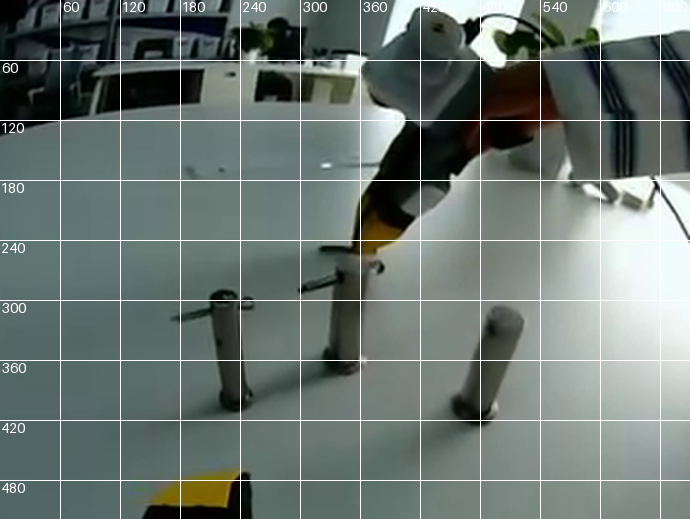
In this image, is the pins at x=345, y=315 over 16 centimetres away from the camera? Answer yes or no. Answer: Yes
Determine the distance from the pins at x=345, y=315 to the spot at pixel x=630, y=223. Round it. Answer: 67 centimetres
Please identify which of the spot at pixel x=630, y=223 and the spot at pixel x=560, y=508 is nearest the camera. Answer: The spot at pixel x=560, y=508
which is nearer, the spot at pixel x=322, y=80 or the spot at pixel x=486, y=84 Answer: The spot at pixel x=486, y=84
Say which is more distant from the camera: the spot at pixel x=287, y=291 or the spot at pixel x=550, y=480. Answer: The spot at pixel x=287, y=291
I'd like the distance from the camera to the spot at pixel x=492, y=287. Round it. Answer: 34 centimetres
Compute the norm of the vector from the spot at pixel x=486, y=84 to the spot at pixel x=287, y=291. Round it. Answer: 20 centimetres
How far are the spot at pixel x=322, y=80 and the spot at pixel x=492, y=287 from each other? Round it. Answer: 359 centimetres
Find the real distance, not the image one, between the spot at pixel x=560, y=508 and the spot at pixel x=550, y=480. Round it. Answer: 2 centimetres
